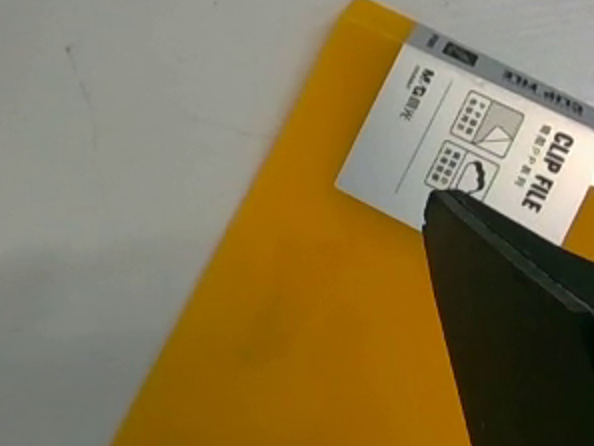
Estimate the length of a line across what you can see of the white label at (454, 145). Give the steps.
Actual size ≈ 6.9 cm
Edges: (373, 105), (579, 206)
Apparent size = √((579 - 373)² + (206 - 105)²) = 229 px
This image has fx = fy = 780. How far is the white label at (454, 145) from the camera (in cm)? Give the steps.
Distance from the camera = focal length × actual size / apparent size = 780 × 6.9 / 229 = 23.5 cm
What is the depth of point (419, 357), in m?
0.25
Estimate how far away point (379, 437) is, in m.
0.25
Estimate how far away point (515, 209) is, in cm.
23.9
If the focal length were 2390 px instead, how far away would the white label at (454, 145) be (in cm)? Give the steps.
Distance from the camera = focal length × actual size / apparent size = 2390 × 6.9 / 229 = 72.0 cm
